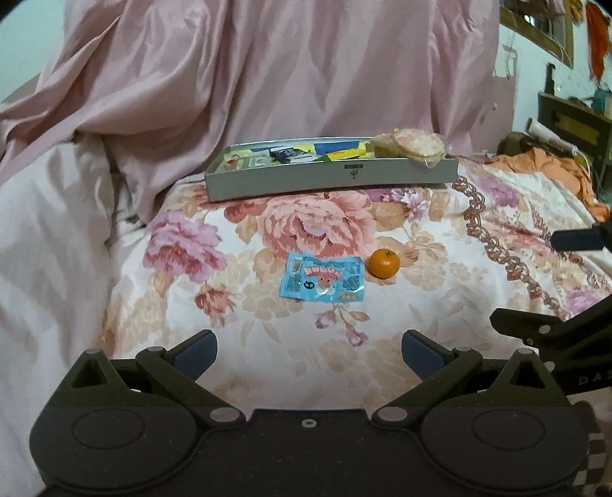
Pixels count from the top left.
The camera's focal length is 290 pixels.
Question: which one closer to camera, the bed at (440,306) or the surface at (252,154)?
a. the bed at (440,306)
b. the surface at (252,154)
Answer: a.

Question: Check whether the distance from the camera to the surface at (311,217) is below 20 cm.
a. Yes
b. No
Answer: b.

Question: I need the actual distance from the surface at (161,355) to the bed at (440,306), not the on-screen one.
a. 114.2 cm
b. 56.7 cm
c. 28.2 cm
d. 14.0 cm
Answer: c.

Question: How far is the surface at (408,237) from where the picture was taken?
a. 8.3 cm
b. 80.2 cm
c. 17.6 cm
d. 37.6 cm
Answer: d.

